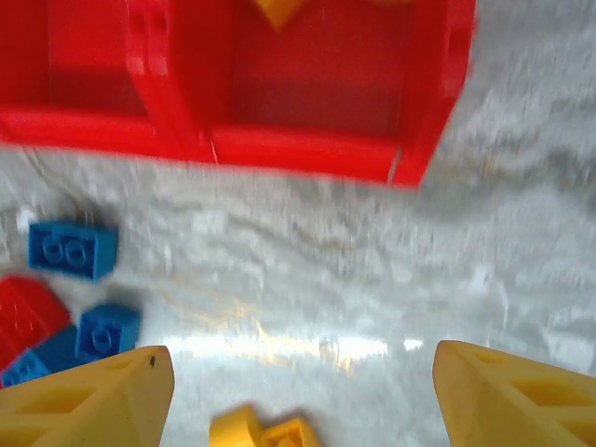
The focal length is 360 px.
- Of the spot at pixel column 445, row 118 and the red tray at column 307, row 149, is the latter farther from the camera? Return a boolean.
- True
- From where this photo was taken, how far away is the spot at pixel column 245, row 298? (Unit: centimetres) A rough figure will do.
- 24 centimetres.
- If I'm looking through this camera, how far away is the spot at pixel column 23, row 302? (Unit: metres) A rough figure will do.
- 0.24 metres.
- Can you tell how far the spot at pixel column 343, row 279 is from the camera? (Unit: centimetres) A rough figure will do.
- 23 centimetres.
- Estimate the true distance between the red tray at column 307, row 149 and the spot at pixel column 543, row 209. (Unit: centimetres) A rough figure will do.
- 14 centimetres.
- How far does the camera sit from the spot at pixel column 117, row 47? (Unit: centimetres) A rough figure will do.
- 22 centimetres.
